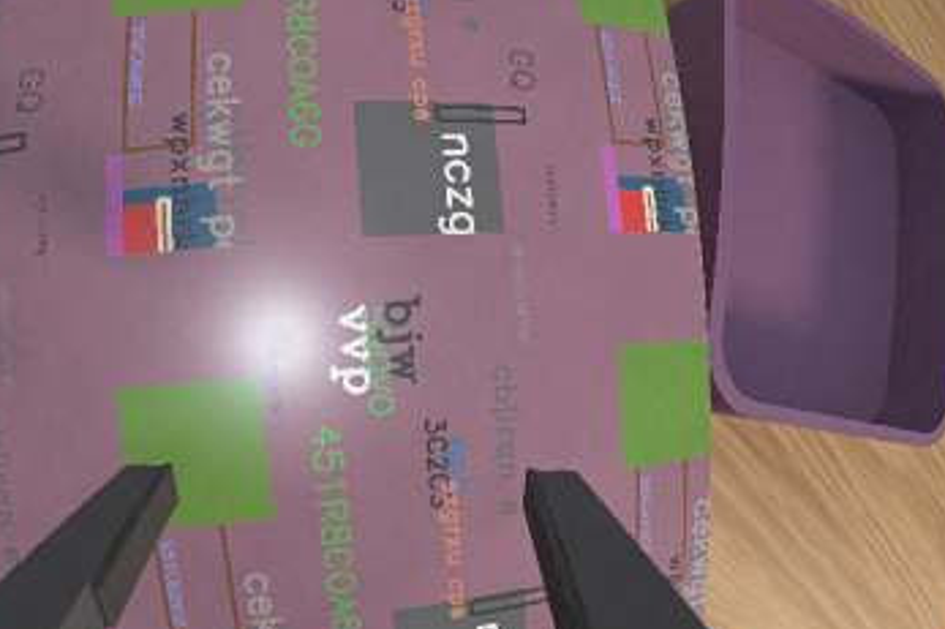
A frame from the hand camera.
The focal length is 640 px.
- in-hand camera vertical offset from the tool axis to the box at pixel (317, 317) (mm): up: 20
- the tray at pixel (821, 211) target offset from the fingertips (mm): right: 192, then up: 33, then forward: 151
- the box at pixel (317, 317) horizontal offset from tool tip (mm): left: 8
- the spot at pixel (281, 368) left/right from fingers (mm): left: 15
